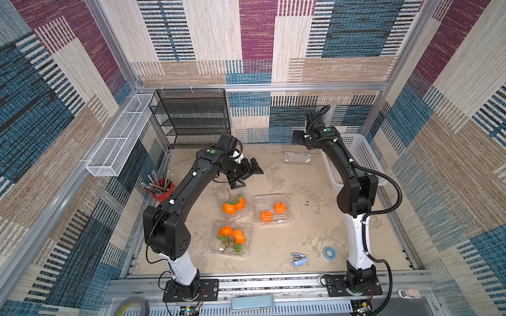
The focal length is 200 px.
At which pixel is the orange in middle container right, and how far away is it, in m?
(280, 207), 0.913 m
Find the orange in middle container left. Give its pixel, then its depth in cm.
(266, 216), 88.8 cm
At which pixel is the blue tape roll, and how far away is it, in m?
(329, 253), 0.830 m
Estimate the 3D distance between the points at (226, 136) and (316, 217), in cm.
58.4
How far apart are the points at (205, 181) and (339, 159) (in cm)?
42.4
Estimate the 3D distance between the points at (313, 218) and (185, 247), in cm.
62.4
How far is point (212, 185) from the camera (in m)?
1.050
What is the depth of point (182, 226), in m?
0.464
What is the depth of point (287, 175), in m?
1.092
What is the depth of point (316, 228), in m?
0.899
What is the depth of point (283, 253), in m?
0.836
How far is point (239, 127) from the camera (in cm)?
117.8
